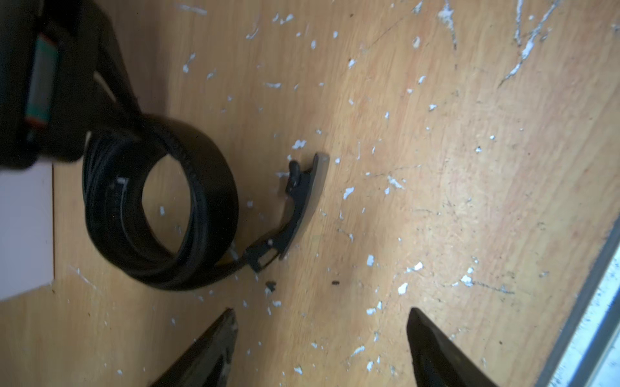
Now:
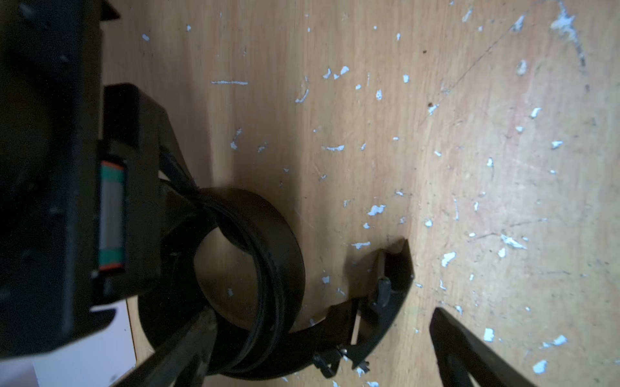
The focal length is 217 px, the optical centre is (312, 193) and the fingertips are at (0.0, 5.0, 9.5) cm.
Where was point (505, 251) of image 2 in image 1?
[389, 189]
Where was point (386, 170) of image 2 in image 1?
[311, 110]
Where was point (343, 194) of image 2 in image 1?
[274, 127]
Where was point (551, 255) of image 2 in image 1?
[419, 196]
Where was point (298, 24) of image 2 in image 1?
out of view
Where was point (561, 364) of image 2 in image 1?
[417, 286]
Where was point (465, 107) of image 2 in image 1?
[375, 67]
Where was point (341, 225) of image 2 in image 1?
[268, 155]
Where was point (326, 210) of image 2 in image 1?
[258, 139]
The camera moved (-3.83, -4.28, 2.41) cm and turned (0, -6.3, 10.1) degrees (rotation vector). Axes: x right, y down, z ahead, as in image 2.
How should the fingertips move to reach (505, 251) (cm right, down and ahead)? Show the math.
Match in image 1: (389, 189)
Lens distortion: small
Corrected for the turn = (389, 189) rotated by (0, 6.3, -10.1) degrees = (415, 173)
Parallax in x = 415 - 505 = -90 px
Pixels from centre = 415 - 312 = 103 px
Depth = (focal length * move right - pixels from centre * move ahead) / parallax = (217 * (-3.83) - 103 * 2.41) / (-90) = (-831.11 - 248.23) / (-90) = -1079.34 / (-90) = 12.0 cm
Right of the camera ~ 10.7 cm
Down from the camera ~ 3.0 cm
From the fingertips = (right, down, depth) - fingertips = (10.7, 3.0, 12.0) - (0.0, 5.0, 9.5) = (10.7, -2.0, 2.5) cm
Would the fingertips close on that exact spot? no
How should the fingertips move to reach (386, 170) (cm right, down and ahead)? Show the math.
Match in image 1: (311, 110)
Lens distortion: small
Corrected for the turn = (311, 110) rotated by (0, 6.3, -10.1) degrees = (320, 109)
Parallax in x = 320 - 386 = -66 px
Pixels from centre = 320 - 312 = 8 px
Depth = (focal length * move right - pixels from centre * move ahead) / parallax = (217 * (-3.83) - 8 * 2.41) / (-66) = (-831.11 - 19.28) / (-66) = -850.39 / (-66) = 12.9 cm
Right of the camera = (x - centre x) * depth / focal length = (386 - 312) * 12.9 / 217 = 4.4 cm
Down from the camera = (y - centre y) * depth / focal length = (170 - 193) * 12.9 / 217 = -1.4 cm
From the fingertips = (right, down, depth) - fingertips = (4.4, -1.4, 12.9) - (0.0, 5.0, 9.5) = (4.4, -6.4, 3.4) cm
Would the fingertips close on that exact spot? no
